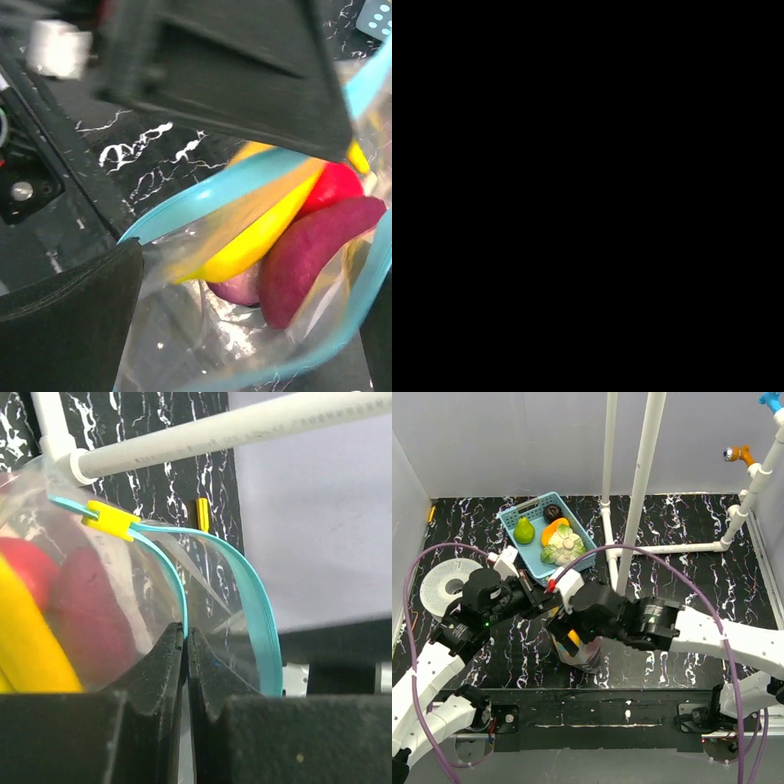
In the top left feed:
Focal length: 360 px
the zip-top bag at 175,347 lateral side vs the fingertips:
Left.
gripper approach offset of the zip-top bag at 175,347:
36 mm.
